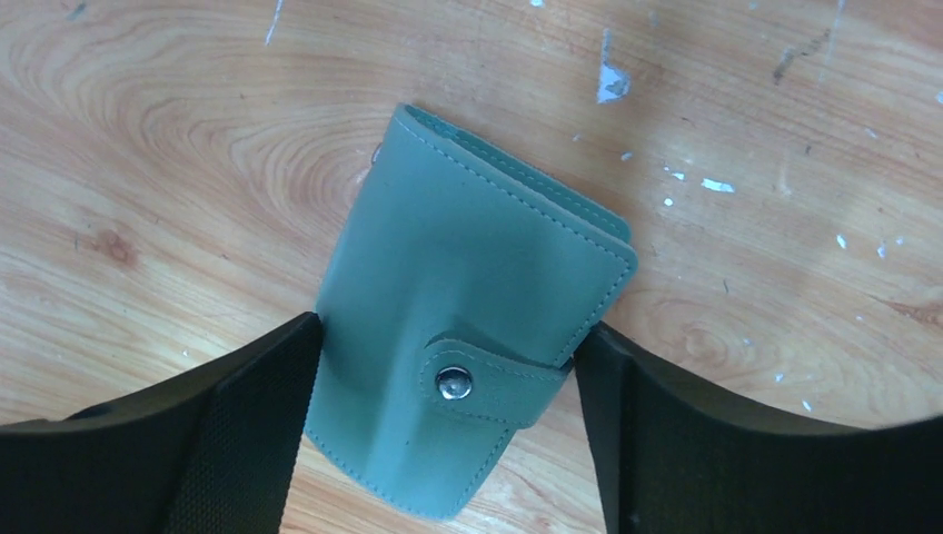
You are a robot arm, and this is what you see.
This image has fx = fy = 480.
Input: I'd like to know the width of the card holder located at (483,266). Reply in plain English.
Output: It measures about 0.073 meters.
Input: Please estimate the real-world length of the card holder located at (483,266), taking its longest visible dimension. Reply in plain English.
Output: Best guess, 0.105 meters.
Input: Need depth of the card holder located at (483,266) from the camera. Reply in plain English.
Output: I'd say 0.118 meters.
